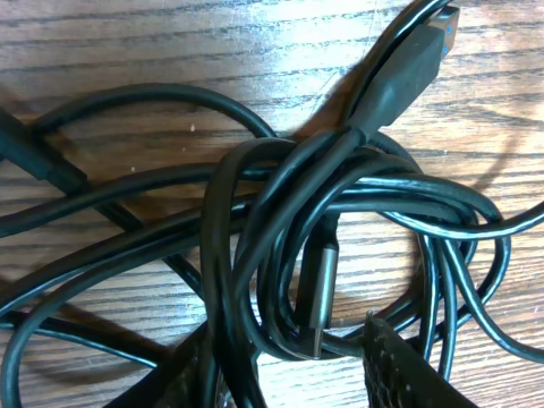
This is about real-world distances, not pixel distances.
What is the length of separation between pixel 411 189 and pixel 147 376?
7.2cm

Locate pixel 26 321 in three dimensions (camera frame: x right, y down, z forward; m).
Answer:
(-0.066, 0.032, 0.105)

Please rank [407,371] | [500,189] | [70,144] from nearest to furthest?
[407,371], [70,144], [500,189]

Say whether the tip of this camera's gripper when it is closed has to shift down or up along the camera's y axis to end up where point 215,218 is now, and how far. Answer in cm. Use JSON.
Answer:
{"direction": "up", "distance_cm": 3.1}

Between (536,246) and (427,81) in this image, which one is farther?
(536,246)

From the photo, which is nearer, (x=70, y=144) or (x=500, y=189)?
(x=70, y=144)

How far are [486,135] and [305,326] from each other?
0.281 ft

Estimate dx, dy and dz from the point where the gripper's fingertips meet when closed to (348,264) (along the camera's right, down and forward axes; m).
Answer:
(0.018, -0.014, 0.027)

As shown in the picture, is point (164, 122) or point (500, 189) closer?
point (164, 122)

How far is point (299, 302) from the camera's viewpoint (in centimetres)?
9.6

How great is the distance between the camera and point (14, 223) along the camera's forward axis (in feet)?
0.33

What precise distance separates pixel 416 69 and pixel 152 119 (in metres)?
0.07

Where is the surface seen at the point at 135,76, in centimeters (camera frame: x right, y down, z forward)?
(-3.4, -3.3, 9.7)

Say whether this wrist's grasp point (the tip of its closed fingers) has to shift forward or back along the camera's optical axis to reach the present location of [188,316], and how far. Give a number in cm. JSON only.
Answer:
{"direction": "forward", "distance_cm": 2.4}

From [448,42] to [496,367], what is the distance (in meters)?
0.13

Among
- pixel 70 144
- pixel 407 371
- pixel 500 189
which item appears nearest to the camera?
pixel 407 371

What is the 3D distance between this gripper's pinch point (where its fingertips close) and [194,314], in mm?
40

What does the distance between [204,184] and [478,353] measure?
12.9 cm

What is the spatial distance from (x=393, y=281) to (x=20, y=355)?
0.380 ft

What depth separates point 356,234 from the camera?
0.390ft

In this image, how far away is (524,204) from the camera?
0.13 m

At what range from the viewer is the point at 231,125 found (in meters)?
0.10

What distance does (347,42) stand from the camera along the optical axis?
0.10m

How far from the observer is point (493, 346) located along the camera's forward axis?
0.474ft

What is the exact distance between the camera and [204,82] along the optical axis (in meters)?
0.10

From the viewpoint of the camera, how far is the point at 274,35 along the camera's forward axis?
0.10 meters

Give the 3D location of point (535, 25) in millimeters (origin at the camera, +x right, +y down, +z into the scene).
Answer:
(82, -56, 108)
